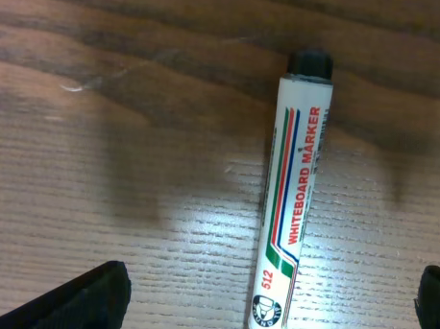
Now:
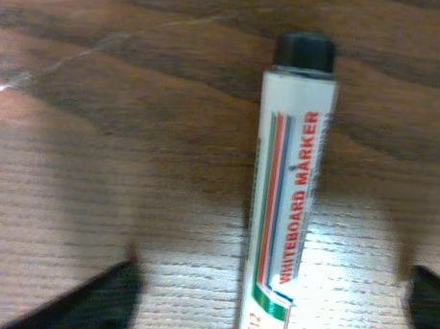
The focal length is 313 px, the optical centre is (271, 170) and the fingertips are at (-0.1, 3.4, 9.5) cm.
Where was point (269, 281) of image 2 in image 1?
[280, 241]
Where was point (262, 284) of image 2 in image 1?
[274, 243]
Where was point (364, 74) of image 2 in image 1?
[355, 82]
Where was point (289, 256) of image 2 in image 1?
[296, 221]
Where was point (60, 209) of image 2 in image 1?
[113, 186]
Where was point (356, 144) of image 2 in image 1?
[349, 136]
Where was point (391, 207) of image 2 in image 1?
[379, 189]
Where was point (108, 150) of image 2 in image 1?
[155, 138]
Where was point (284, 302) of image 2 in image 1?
[292, 261]
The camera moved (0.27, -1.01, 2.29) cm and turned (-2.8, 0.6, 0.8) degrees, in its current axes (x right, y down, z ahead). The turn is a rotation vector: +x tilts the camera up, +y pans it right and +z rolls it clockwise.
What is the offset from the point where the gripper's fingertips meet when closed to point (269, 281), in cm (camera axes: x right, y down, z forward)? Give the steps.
In image 1: (280, 241)
Lens distortion: small
Without the rotation = (280, 241) rotated by (2.8, -0.6, -0.8) degrees = (278, 225)
Parallax in y = 225 − 281 = -56 px
Pixels from centre = 225 − 170 = 55 px
Depth = (focal length × move down − pixels from centre × move ahead) / parallax = (313 × (-1.01) − 55 × 2.29) / (-56) = (-316.13 − 125.95) / (-56) = -442.08 / (-56) = 7.9 cm
Right of the camera = (x − centre x) × depth / focal length = (269 − 271) × 7.9 / 313 = -0.1 cm
Down from the camera = (y − centre y) × depth / focal length = (281 − 170) × 7.9 / 313 = 2.8 cm
Offset = (right, down, depth) − fingertips = (-0.1, 2.8, 7.9) − (-0.1, 3.4, 9.5) = (0.0, -0.6, -1.6) cm
Would closing now pinch that exact spot? maybe
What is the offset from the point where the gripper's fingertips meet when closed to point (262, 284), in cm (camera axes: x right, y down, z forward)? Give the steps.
In image 1: (274, 243)
Lens distortion: small
Without the rotation = (274, 243) rotated by (2.8, -0.6, -0.8) degrees = (272, 227)
Parallax in y = 227 − 284 = -57 px
Pixels from centre = 227 − 170 = 57 px
Depth = (focal length × move down − pixels from centre × move ahead) / parallax = (313 × (-1.01) − 57 × 2.29) / (-57) = (-316.13 − 130.53) / (-57) = -446.66 / (-57) = 7.8 cm
Right of the camera = (x − centre x) × depth / focal length = (262 − 271) × 7.8 / 313 = -0.2 cm
Down from the camera = (y − centre y) × depth / focal length = (284 − 170) × 7.8 / 313 = 2.8 cm
Offset = (right, down, depth) − fingertips = (-0.2, 2.8, 7.8) − (-0.1, 3.4, 9.5) = (-0.1, -0.6, -1.7) cm
Would closing now pinch that exact spot? maybe
